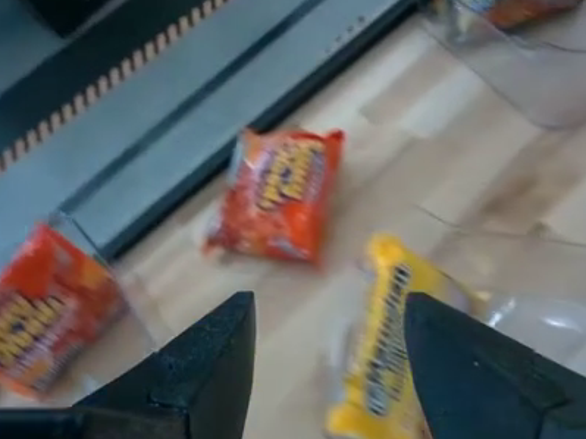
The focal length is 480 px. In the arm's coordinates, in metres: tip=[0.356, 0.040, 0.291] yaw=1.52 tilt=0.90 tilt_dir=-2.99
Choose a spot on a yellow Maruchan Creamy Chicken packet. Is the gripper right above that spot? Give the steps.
Yellow Maruchan Creamy Chicken packet: at (376, 425)
Where the gripper would land: (394, 433)
Error right in the picture ≈ -0.009 m
Error up in the picture ≈ 0.004 m
Picture right, in the arm's axes = (cos(yaw), sin(yaw)) = (cos(1.52), sin(1.52)) = (0.051, 0.999)
Picture up, in the arm's axes = (-sin(yaw), cos(yaw)) = (-0.999, 0.051)
Move = error right × picture right + error up × picture up = -0.009 × (0.051, 0.999) + 0.004 × (-0.999, 0.051) = (-0.004, -0.009) m
Goal = tip + move = (0.356, 0.040) + (-0.004, -0.009) = (0.352, 0.031) m
Length of the move = √((-0.004)² + (-0.009)²) = 0.010 m
Lined up (within 0.02 m)? 0.010 < 0.02, so yes
